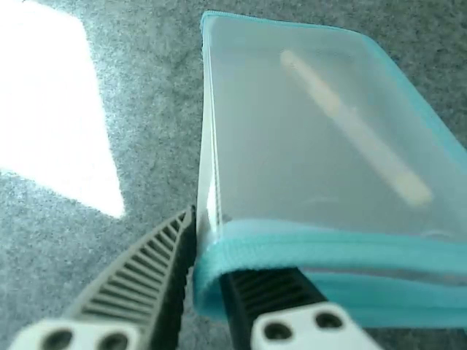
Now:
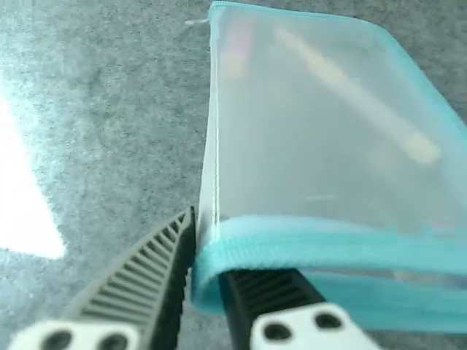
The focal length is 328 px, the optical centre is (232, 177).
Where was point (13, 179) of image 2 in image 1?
[86, 136]
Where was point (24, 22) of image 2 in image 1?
out of view
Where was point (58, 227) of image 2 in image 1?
[122, 190]
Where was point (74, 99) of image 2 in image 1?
[156, 73]
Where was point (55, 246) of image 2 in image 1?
[116, 208]
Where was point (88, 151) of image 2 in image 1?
[162, 125]
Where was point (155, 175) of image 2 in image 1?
hidden
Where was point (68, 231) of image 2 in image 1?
[130, 196]
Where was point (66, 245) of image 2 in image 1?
[126, 208]
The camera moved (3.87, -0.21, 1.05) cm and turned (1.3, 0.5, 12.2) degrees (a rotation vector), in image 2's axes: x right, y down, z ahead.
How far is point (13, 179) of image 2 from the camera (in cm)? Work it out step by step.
Match in image 1: (86, 136)
Lens distortion: small
With the camera's turn undone = (86, 136) rotated by (-1.3, -0.5, -12.2) degrees = (78, 175)
Shift in x = 78 - 13 = 65 px
Pixels from centre = 78 - 232 = -154 px
Depth = (focal length * move right - pixels from centre * move ahead) / shift = (328 * 3.87 - (-154) * 1.05) / 65 = (1269.36 - (-161.7)) / 65 = 1431.06 / 65 = 22.0 cm
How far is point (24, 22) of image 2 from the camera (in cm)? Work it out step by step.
Match in image 1: out of view, so can't triangulate
Depth by eye ≈ 24.6 cm
